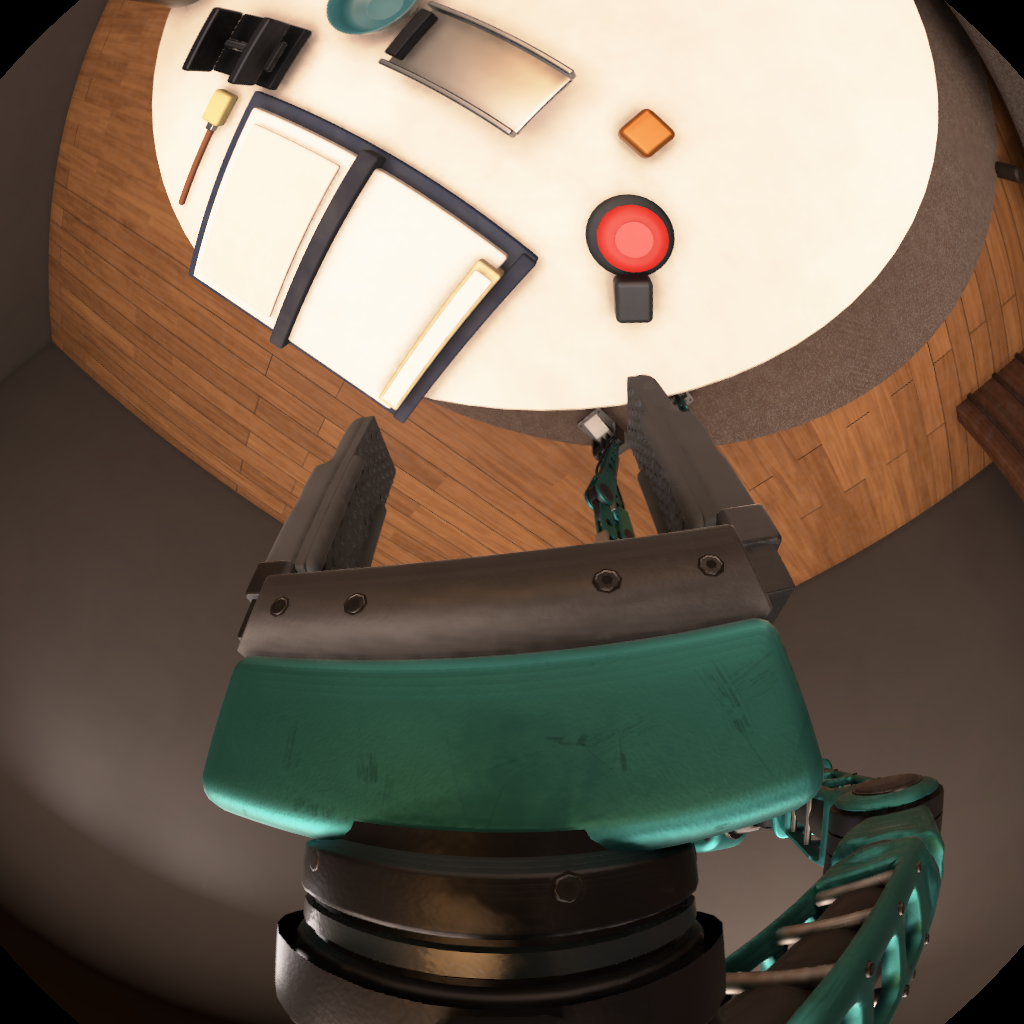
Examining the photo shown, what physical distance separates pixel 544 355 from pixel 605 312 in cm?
10.6

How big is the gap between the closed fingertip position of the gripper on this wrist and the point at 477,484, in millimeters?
1618

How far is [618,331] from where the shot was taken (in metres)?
0.491

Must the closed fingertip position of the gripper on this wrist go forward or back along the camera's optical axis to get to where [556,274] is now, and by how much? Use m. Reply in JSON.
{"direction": "forward", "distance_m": 0.299}

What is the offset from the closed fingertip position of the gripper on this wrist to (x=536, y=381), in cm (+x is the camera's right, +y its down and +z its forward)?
(3.9, -15.7, 41.6)

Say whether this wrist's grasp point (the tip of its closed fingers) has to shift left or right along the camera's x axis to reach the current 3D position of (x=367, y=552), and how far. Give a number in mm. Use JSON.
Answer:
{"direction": "left", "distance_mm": 43}

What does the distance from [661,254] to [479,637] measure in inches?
18.95

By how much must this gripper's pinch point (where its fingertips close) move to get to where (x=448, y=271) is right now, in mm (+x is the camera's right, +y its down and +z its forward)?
(-75, -266, 287)

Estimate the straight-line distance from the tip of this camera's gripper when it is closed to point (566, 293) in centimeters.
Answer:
40.9

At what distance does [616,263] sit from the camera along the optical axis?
1.300ft

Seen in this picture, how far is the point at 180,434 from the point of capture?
5.934 feet

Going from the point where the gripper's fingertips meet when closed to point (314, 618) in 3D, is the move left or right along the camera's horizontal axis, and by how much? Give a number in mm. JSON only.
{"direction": "left", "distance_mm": 32}

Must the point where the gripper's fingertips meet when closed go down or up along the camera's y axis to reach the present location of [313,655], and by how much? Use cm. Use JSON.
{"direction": "down", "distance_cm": 5.7}

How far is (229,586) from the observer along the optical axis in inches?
71.81

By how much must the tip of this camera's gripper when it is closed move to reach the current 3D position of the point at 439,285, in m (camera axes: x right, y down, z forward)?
(-0.088, -0.254, 0.301)

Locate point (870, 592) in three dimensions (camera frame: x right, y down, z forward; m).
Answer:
(1.868, 0.419, 1.490)

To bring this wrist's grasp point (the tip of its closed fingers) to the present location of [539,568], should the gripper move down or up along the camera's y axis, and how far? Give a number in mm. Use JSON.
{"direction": "down", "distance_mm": 42}

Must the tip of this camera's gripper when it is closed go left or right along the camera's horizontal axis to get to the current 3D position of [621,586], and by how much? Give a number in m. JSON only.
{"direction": "right", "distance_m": 0.021}

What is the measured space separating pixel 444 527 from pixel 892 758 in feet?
8.111

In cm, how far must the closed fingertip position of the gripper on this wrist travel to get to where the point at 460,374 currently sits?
46.5
